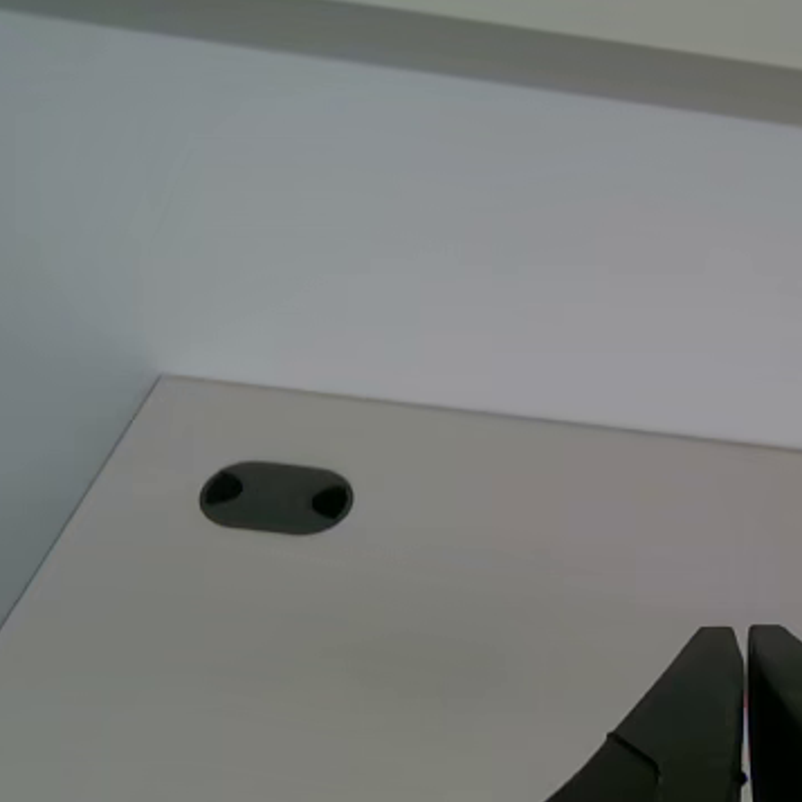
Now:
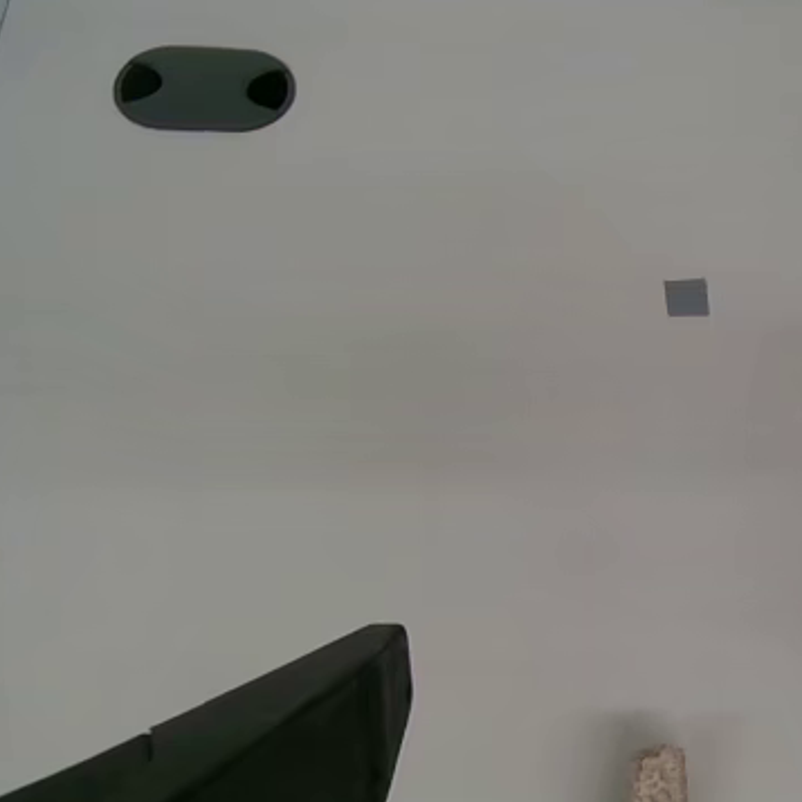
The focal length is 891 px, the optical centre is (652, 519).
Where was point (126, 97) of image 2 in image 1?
[210, 500]
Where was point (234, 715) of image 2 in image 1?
on the gripper
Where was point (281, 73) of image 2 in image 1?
[343, 488]
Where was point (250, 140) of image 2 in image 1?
[306, 543]
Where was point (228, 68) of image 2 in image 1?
[298, 483]
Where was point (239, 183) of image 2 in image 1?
[289, 579]
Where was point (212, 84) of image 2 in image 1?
[283, 494]
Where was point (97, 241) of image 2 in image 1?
[155, 621]
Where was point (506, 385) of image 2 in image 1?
[500, 784]
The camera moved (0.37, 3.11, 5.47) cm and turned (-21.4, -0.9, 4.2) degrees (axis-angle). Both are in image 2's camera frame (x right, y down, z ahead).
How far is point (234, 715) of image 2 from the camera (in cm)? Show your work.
Same point in image 1: it moves with the camera, so can't triangulate
Depth by eye ≈ 7.8 cm
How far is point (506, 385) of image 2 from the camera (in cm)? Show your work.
Same point in image 1: (500, 784)
Lens distortion: small
With the camera's turn undone = (500, 784) rotated by (21.4, 0.9, -4.2) degrees = (527, 453)
Shift in y = 453 − 385 = 68 px
Pixels from centre = 453 − 519 = -66 px
Depth = (focal length × move down − pixels from centre × move ahead) / shift = (891 × 3.11 − (-66) × 5.47) / 68 = (2771.01 − (-361.02)) / 68 = 3132.03 / 68 = 46.1 cm
